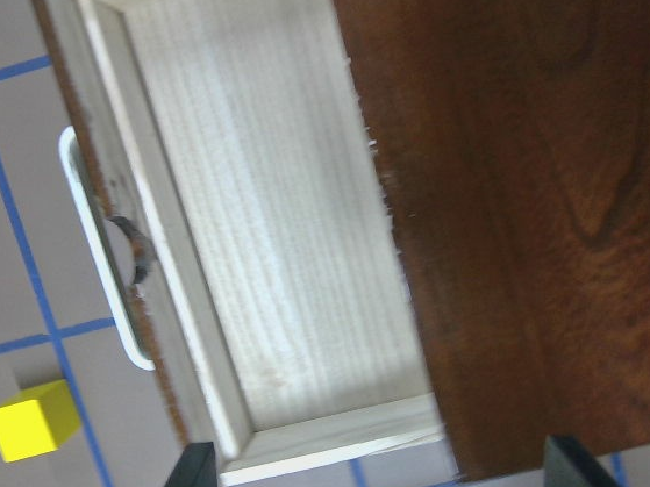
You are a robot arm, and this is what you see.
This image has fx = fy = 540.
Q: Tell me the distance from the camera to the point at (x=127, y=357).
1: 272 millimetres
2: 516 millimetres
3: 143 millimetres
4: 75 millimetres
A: 2: 516 millimetres
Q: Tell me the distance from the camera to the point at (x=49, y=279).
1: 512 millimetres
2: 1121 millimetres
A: 1: 512 millimetres
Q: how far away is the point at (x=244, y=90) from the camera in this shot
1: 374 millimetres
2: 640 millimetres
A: 1: 374 millimetres
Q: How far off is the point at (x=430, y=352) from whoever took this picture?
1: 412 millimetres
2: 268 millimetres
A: 2: 268 millimetres
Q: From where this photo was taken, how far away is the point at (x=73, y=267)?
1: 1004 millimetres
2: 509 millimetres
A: 2: 509 millimetres
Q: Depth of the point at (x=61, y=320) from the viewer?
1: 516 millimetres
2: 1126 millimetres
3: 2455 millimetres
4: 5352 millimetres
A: 1: 516 millimetres
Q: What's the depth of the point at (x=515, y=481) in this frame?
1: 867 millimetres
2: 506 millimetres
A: 2: 506 millimetres
